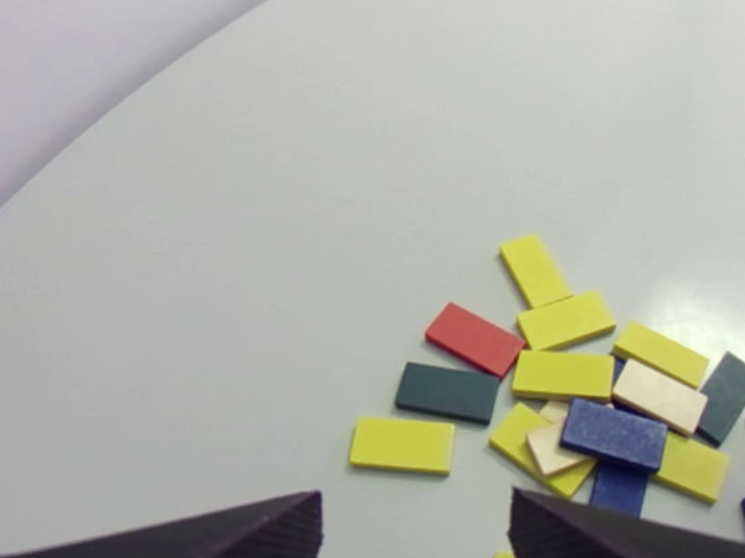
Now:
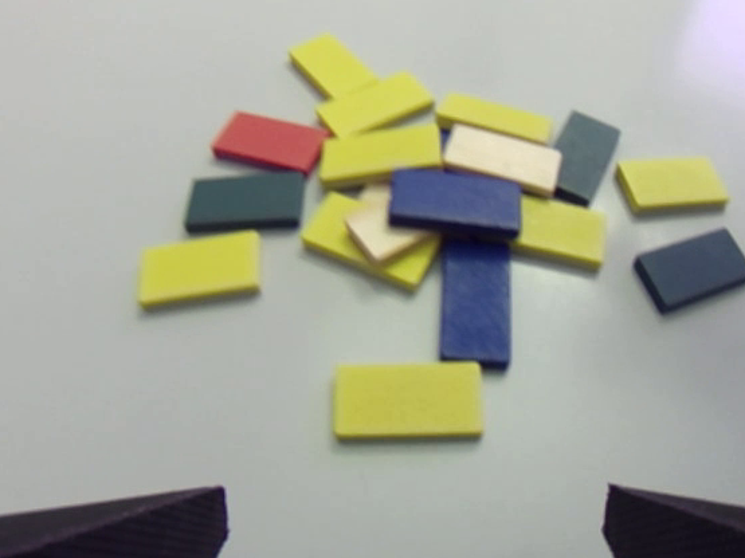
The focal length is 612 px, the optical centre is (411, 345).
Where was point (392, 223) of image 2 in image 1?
[561, 446]
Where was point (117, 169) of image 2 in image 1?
[339, 329]
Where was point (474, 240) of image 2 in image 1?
[622, 467]
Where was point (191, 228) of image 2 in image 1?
[399, 406]
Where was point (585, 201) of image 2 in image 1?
[717, 442]
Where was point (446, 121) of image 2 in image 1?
[621, 353]
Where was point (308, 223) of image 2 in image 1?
[495, 425]
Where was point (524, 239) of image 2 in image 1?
[660, 473]
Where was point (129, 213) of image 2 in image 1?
[347, 376]
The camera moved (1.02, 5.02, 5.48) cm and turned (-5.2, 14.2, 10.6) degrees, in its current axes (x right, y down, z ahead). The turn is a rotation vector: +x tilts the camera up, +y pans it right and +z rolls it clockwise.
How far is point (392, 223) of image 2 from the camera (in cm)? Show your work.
In image 1: (561, 446)
Lens distortion: small
With the camera's turn undone = (561, 446) rotated by (5.2, -14.2, -10.6) degrees = (417, 373)
Shift in y = 373 - 223 = 150 px
Pixels from centre = 373 - 345 = 28 px
Depth = (focal length * move down - pixels from centre * move ahead) / shift = (612 * 5.02 - 28 * 5.48) / 150 = (3072.24 - 153.44) / 150 = 2918.8 / 150 = 19.5 cm
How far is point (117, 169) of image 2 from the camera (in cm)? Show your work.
In image 1: (339, 329)
Lens distortion: too large to triangulate
Depth by eye: about 21.6 cm
